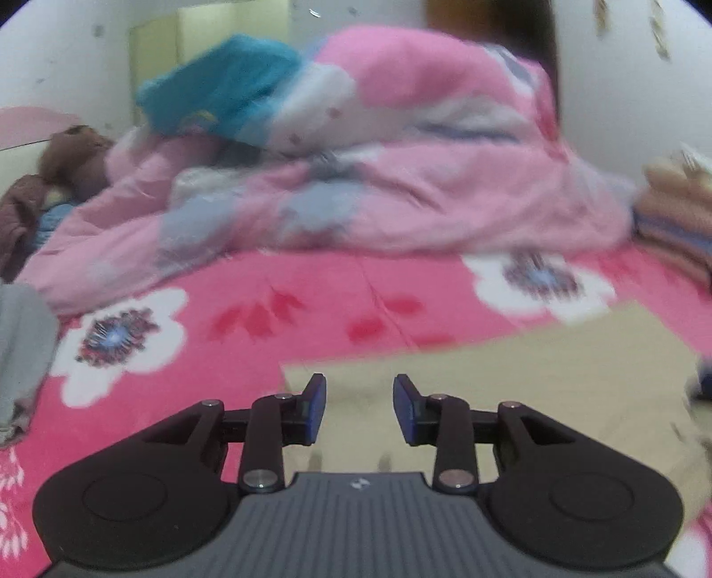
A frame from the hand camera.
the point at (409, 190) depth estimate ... 57.2 cm
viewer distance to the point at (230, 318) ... 39.2 cm
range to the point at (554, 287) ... 41.9 cm
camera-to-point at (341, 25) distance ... 175.0 cm
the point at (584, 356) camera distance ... 27.5 cm
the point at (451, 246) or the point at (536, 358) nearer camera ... the point at (536, 358)
